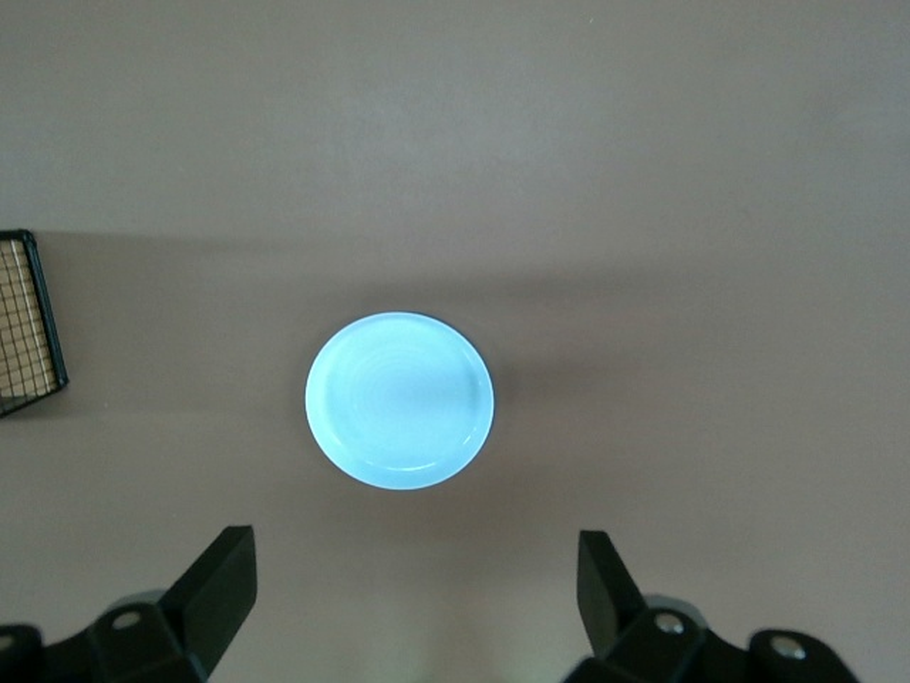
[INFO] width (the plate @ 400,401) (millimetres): 186
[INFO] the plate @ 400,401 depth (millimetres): 558
